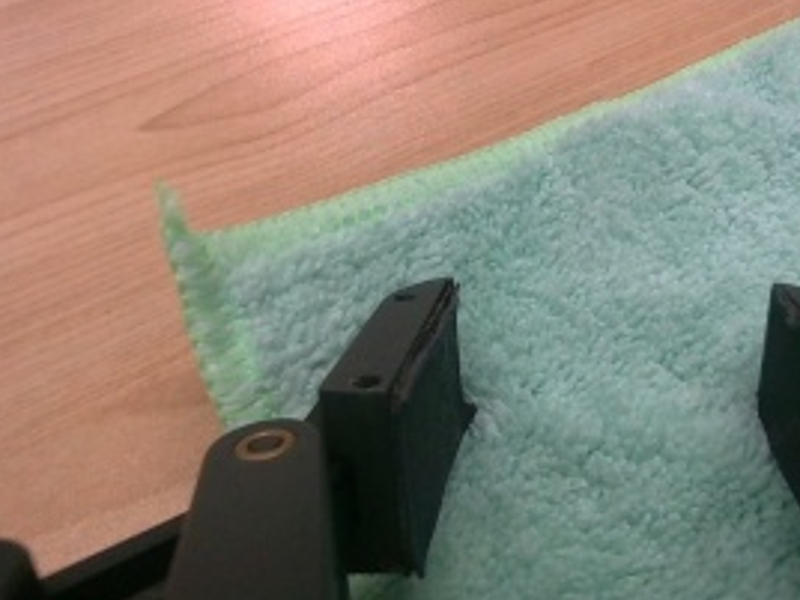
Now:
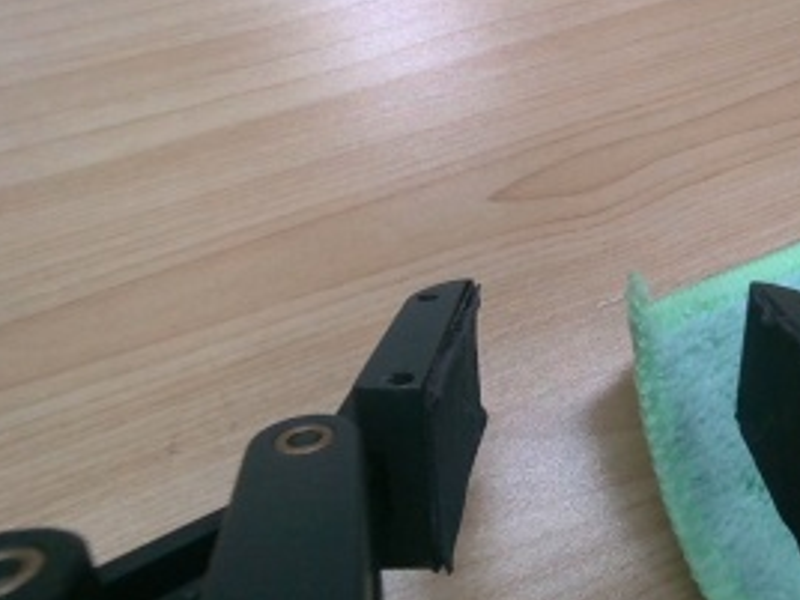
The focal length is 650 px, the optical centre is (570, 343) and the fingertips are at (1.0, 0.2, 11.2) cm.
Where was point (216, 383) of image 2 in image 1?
out of view
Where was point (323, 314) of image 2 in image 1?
out of view
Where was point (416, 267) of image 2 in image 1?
[31, 218]
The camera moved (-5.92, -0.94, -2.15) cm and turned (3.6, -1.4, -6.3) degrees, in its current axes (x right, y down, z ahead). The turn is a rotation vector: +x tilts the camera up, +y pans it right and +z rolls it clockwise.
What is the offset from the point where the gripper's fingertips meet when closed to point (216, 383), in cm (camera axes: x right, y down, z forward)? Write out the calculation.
Same point in image 1: out of view, so can't triangulate
Estimated depth ≈ 12.8 cm
Right of the camera = (x - centre x) · depth / focal length = (216 - 570) · 12.8 / 650 = -7.0 cm
Down from the camera = (y - centre y) · depth / focal length = (383 - 343) · 12.8 / 650 = 0.8 cm
Offset = (right, down, depth) - fingertips = (-7.0, 0.8, 12.8) - (1.0, 0.2, 11.2) = (-8.0, 0.6, 1.6) cm
Between the fingers? no
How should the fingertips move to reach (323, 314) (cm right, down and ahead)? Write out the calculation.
Same point in image 1: out of view, so can't triangulate
Estimated depth ≈ 13.7 cm
Right of the camera = (x - centre x) · depth / focal length = (323 - 570) · 13.7 / 650 = -5.2 cm
Down from the camera = (y - centre y) · depth / focal length = (314 - 343) · 13.7 / 650 = -0.6 cm
Offset = (right, down, depth) - fingertips = (-5.2, -0.6, 13.7) - (1.0, 0.2, 11.2) = (-6.2, -0.8, 2.5) cm
Between the fingers? no
